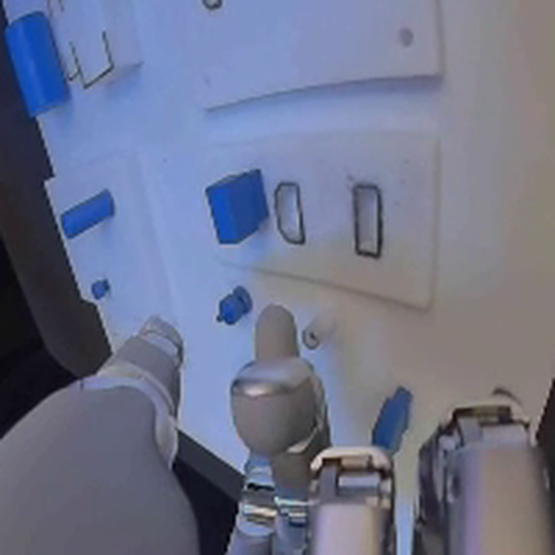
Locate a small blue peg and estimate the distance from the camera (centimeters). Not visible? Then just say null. (392,420), 16.5 cm
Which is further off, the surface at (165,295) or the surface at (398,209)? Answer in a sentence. For the surface at (165,295) versus the surface at (398,209), the deeper object is the surface at (165,295).
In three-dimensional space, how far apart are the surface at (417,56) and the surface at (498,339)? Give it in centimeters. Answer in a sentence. In the real scene, the surface at (417,56) and the surface at (498,339) are separated by 8.7 cm, point to point.
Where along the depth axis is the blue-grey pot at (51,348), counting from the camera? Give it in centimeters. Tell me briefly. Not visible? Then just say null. null
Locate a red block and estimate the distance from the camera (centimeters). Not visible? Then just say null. null
